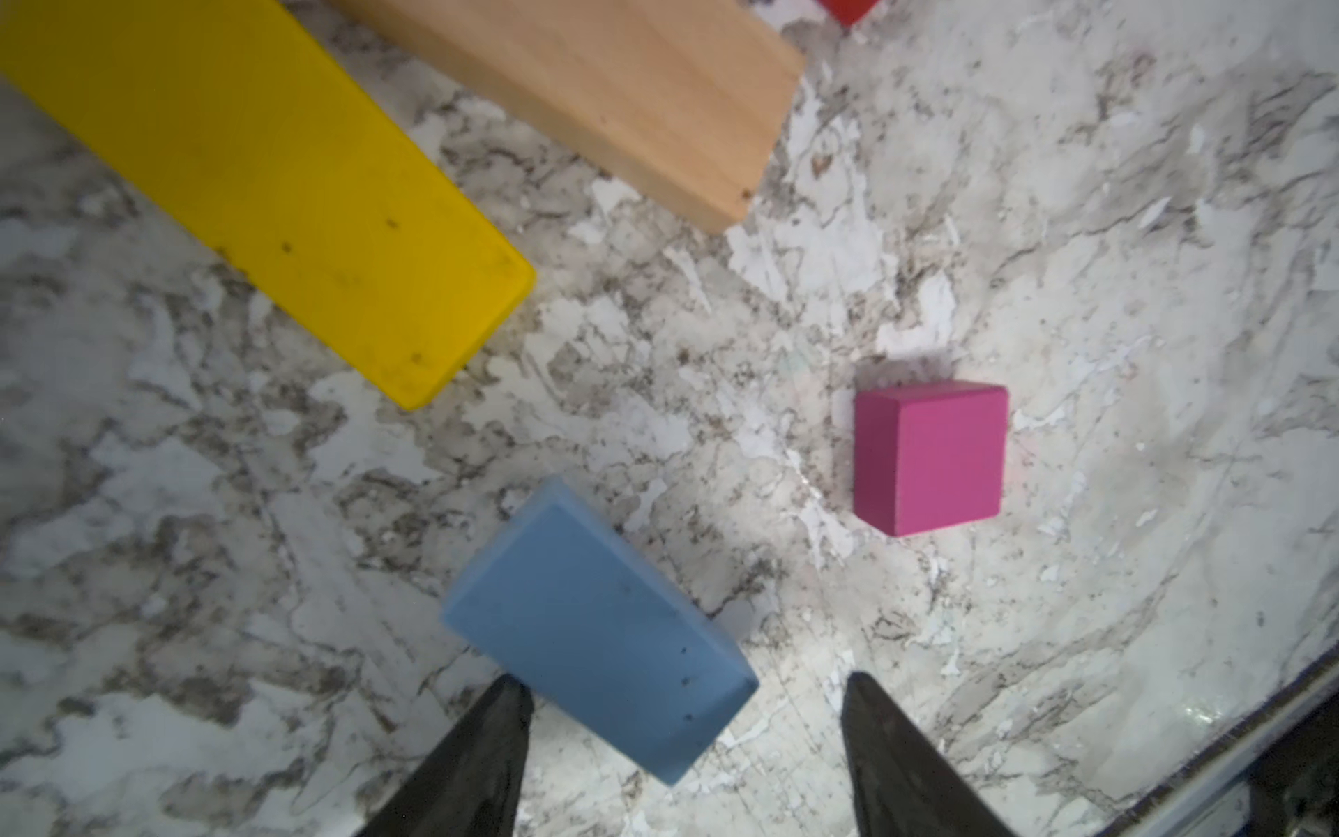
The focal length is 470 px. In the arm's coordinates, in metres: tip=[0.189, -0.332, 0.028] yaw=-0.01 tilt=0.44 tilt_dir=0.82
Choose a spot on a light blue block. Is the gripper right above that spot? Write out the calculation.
Light blue block: pixel (593, 623)
Where the gripper would land: (676, 692)
Error right in the picture ≈ -0.016 m
Error up in the picture ≈ 0.019 m
Picture right, in the arm's axes = (cos(yaw), sin(yaw)) = (cos(-0.01), sin(-0.01)) = (1.000, -0.010)
Picture up, in the arm's axes = (-sin(yaw), cos(yaw)) = (0.010, 1.000)
Move = error right * picture right + error up * picture up = -0.016 * (1.000, -0.010) + 0.019 * (0.010, 1.000) = (-0.016, 0.019) m
Target = tip + move = (0.189, -0.332) + (-0.016, 0.019) = (0.173, -0.313) m
Distance to move = sqrt((-0.016)^2 + 0.019^2) = 0.025 m
Lined up (within 0.02 m)? 0.025 >= 0.02, so no
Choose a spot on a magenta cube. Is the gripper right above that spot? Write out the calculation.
Magenta cube: pixel (932, 457)
Where the gripper would land: (676, 692)
Error right in the picture ≈ 0.058 m
Error up in the picture ≈ 0.043 m
Picture right, in the arm's axes = (cos(yaw), sin(yaw)) = (cos(-0.01), sin(-0.01)) = (1.000, -0.010)
Picture up, in the arm's axes = (-sin(yaw), cos(yaw)) = (0.010, 1.000)
Move = error right * picture right + error up * picture up = 0.058 * (1.000, -0.010) + 0.043 * (0.010, 1.000) = (0.058, 0.042) m
Target = tip + move = (0.189, -0.332) + (0.058, 0.042) = (0.247, -0.290) m
Distance to move = sqrt(0.058^2 + 0.042^2) = 0.072 m
Lined up (within 0.02 m)? 0.072 >= 0.02, so no
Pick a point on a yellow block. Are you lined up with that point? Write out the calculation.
Yellow block: pixel (276, 182)
Where the gripper would land: (676, 692)
Error right in the picture ≈ -0.058 m
Error up in the picture ≈ 0.086 m
Picture right, in the arm's axes = (cos(yaw), sin(yaw)) = (cos(-0.01), sin(-0.01)) = (1.000, -0.010)
Picture up, in the arm's axes = (-sin(yaw), cos(yaw)) = (0.010, 1.000)
Move = error right * picture right + error up * picture up = -0.058 * (1.000, -0.010) + 0.086 * (0.010, 1.000) = (-0.057, 0.087) m
Target = tip + move = (0.189, -0.332) + (-0.057, 0.087) = (0.132, -0.245) m
Distance to move = sqrt((-0.057)^2 + 0.087^2) = 0.104 m
Lined up (within 0.02 m)? 0.104 >= 0.02, so no
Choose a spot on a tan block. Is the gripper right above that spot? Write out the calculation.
Tan block: pixel (602, 95)
Where the gripper would land: (676, 692)
Error right in the picture ≈ -0.012 m
Error up in the picture ≈ 0.103 m
Picture right, in the arm's axes = (cos(yaw), sin(yaw)) = (cos(-0.01), sin(-0.01)) = (1.000, -0.010)
Picture up, in the arm's axes = (-sin(yaw), cos(yaw)) = (0.010, 1.000)
Move = error right * picture right + error up * picture up = -0.012 * (1.000, -0.010) + 0.103 * (0.010, 1.000) = (-0.011, 0.103) m
Target = tip + move = (0.189, -0.332) + (-0.011, 0.103) = (0.178, -0.229) m
Distance to move = sqrt((-0.011)^2 + 0.103^2) = 0.104 m
Lined up (within 0.02 m)? 0.104 >= 0.02, so no
